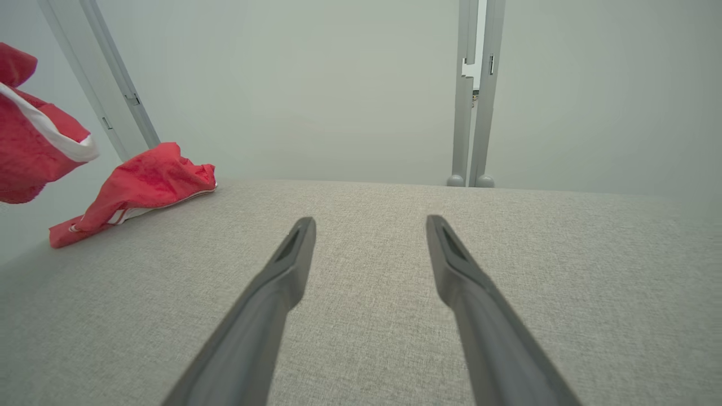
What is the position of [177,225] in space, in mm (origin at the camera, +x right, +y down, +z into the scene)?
(-248, 31, 370)

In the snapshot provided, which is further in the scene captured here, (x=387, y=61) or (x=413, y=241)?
(x=387, y=61)

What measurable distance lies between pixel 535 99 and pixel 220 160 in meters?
0.873

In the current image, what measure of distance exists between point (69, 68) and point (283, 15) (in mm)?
604

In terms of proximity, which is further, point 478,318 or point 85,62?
point 85,62

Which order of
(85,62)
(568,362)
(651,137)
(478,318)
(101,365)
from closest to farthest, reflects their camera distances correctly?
1. (478,318)
2. (568,362)
3. (101,365)
4. (651,137)
5. (85,62)

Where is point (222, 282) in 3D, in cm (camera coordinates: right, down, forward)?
(-13.3, 7.7, 26.4)

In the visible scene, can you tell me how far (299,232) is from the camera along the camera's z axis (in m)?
0.098

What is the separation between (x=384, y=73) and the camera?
2.019 feet

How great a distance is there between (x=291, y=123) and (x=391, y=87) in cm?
28.7

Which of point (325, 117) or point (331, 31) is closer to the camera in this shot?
point (331, 31)

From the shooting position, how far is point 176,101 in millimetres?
820

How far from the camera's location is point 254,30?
0.647 m

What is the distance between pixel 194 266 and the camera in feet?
0.946

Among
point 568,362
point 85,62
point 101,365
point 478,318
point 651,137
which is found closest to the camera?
point 478,318

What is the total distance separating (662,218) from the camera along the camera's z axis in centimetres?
28.1

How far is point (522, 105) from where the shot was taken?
568mm

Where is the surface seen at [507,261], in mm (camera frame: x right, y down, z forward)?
(131, 53, 246)

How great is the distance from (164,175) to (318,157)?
420 millimetres

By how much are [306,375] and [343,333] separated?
0.037 metres

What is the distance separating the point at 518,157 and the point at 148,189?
0.710 meters

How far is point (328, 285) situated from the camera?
245mm

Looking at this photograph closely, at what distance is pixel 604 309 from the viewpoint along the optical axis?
19.6 centimetres
